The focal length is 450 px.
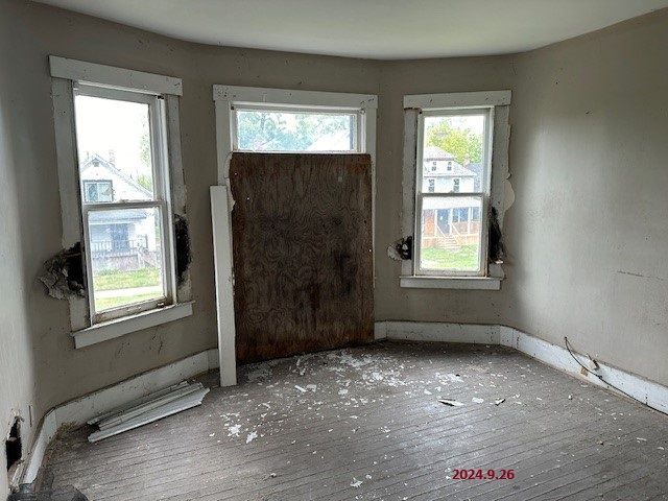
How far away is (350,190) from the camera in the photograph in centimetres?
372

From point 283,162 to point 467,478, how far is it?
2476mm

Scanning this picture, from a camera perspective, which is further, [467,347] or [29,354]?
[467,347]

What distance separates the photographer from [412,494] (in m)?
2.08

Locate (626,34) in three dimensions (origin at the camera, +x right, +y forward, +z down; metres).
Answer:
(1.85, 2.83, -1.37)

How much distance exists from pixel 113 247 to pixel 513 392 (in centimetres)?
285

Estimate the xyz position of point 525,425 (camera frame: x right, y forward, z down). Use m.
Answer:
(1.14, 2.66, 1.04)

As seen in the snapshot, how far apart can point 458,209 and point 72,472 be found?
10.6 feet

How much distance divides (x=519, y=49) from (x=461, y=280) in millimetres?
1891

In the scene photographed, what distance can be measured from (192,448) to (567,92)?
11.3 ft

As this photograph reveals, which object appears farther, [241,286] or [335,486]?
[241,286]

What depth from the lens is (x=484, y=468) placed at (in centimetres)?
227

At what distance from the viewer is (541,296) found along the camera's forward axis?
3604mm

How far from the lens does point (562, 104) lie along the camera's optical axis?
3.29m

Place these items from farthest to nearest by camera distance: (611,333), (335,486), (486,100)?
(486,100)
(611,333)
(335,486)

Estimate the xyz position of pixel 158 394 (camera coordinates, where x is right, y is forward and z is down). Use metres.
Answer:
(-1.20, 3.05, 0.98)

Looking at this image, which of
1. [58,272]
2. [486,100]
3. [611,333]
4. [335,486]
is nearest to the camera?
[335,486]

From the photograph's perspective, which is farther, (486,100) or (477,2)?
(486,100)

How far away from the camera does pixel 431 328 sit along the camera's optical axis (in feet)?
13.3

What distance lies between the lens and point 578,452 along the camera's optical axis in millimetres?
2379

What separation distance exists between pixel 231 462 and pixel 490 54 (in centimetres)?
346

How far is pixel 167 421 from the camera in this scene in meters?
2.77

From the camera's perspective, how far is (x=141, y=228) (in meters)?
3.03
